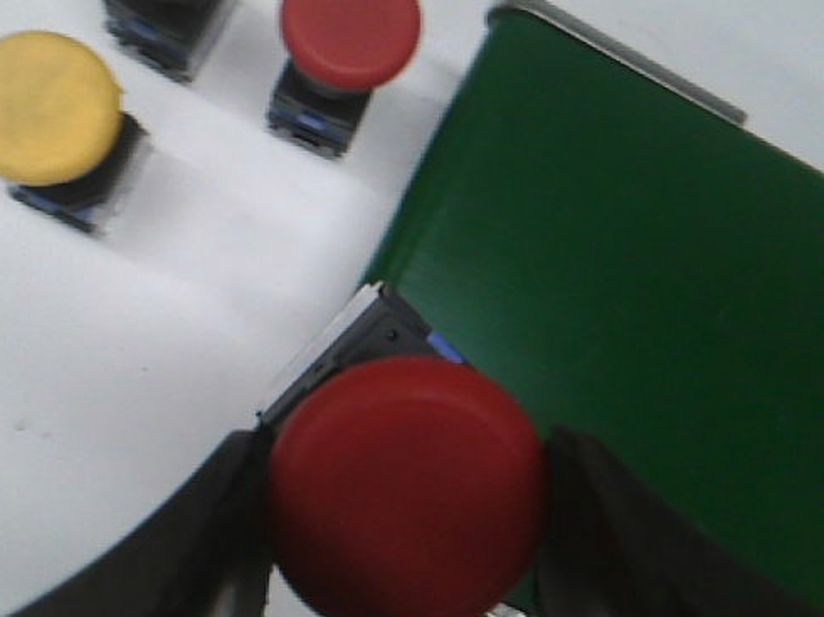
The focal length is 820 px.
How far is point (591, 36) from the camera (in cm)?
23.6
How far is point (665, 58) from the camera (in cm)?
32.1
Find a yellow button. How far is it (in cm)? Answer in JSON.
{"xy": [39, 116], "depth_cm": 20.3}
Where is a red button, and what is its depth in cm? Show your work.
Position in the image: (348, 12)
Endpoints: (281, 20), (419, 20)
Size in the image = 419 − 281 = 138 px
Actual size ≈ 3.7 cm
Distance from the camera = focal length × actual size / size in the image = 820 × 3.7 / 138 = 22.0 cm
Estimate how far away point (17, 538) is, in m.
0.263
